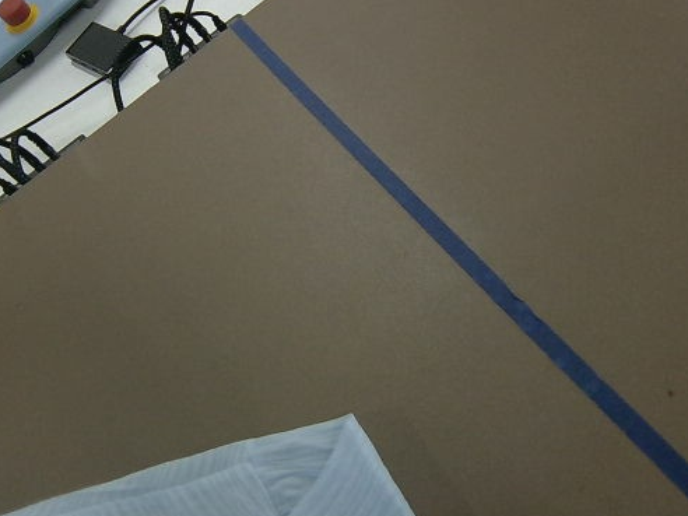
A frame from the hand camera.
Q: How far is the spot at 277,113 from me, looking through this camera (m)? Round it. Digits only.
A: 0.40
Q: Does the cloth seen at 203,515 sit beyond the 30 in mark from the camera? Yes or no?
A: No.
